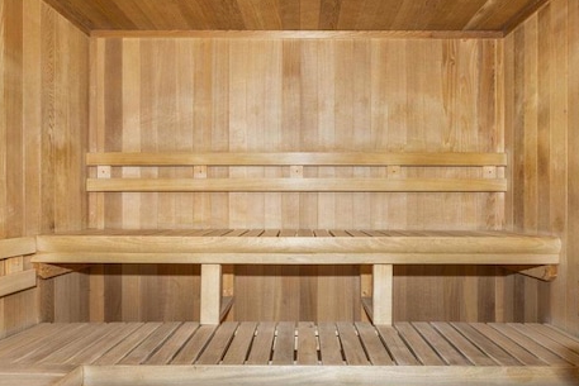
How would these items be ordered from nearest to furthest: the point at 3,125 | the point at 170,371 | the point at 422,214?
the point at 170,371 → the point at 3,125 → the point at 422,214

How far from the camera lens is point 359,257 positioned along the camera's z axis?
2.11 meters

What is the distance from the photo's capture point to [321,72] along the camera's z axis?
2738 mm

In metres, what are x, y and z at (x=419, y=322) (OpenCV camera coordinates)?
(0.76, 0.75, 2.44)

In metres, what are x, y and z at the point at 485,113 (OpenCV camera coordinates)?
(1.23, -0.50, 2.72)

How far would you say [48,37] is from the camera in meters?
2.39

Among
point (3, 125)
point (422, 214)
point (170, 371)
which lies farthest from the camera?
point (422, 214)

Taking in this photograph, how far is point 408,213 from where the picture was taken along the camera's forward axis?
2700 millimetres

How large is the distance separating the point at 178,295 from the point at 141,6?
1.68 meters

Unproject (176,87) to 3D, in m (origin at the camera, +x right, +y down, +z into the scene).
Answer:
(-0.70, -0.65, 2.77)

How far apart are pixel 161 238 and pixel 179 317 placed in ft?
2.64

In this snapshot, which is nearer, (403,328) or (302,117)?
(403,328)

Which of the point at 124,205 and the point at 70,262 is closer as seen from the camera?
the point at 70,262

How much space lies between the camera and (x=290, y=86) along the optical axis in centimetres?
275

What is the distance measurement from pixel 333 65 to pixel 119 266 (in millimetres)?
1840

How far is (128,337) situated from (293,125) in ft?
5.00

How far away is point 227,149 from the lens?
2.75 metres

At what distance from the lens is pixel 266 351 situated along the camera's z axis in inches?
73.0

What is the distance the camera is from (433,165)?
2.68 metres

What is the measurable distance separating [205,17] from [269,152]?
837 millimetres

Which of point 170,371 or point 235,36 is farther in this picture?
point 235,36

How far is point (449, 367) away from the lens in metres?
1.65

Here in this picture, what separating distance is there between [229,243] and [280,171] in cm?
75
